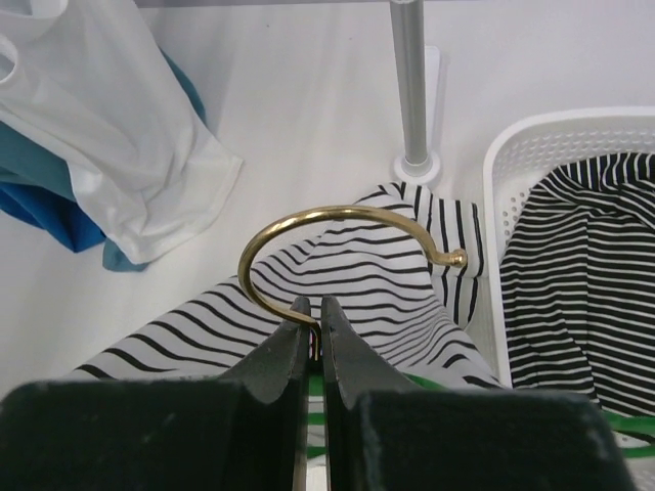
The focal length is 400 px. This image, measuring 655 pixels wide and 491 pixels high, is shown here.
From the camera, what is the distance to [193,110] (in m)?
0.537

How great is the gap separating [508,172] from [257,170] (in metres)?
0.317

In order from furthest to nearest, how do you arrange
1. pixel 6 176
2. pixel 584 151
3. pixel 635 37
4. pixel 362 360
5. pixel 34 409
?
pixel 635 37, pixel 584 151, pixel 6 176, pixel 362 360, pixel 34 409

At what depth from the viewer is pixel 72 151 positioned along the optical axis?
1.246ft

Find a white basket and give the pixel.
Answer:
[495,205]

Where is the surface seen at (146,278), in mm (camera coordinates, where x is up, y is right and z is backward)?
(-39, -235, -520)

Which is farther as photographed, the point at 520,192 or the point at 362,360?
the point at 520,192

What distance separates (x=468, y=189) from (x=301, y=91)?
10.95 inches

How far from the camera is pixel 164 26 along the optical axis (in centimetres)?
67.7

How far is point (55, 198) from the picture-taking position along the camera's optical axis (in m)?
0.509

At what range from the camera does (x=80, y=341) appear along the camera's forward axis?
507 mm

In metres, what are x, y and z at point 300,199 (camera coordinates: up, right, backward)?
(0.064, -0.035, -0.522)

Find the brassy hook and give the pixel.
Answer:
(338, 214)

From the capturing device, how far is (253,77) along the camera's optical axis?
1.988ft

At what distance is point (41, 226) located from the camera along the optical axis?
553mm

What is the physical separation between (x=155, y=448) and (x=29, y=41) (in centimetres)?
41.1

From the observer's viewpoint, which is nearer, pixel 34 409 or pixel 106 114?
pixel 34 409

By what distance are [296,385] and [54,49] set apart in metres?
0.404

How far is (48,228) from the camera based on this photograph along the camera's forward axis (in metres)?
0.512
